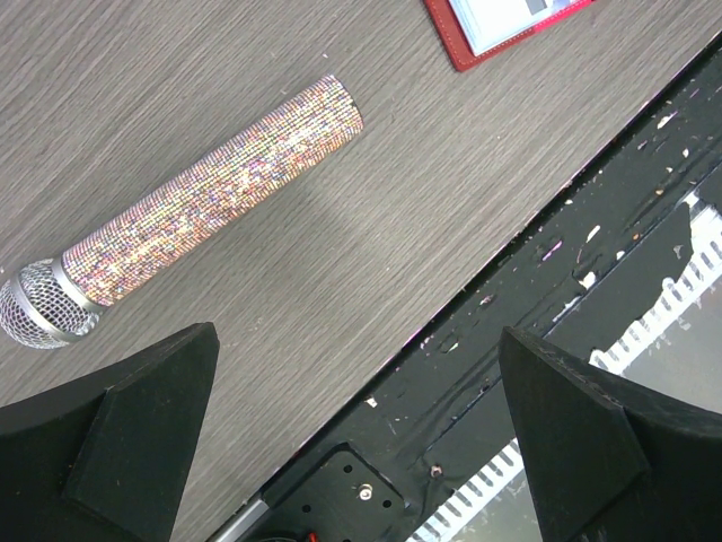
nearer the camera? the card holder located at (503, 24) or the glittery pink-brown microphone located at (192, 209)
=> glittery pink-brown microphone
Of the surface at (291, 177) and the surface at (132, 373), which sits deeper in the scene?
=> surface at (291, 177)
Of the surface at (3, 255) and the surface at (28, 508), which has the smaller depth?
=> surface at (28, 508)
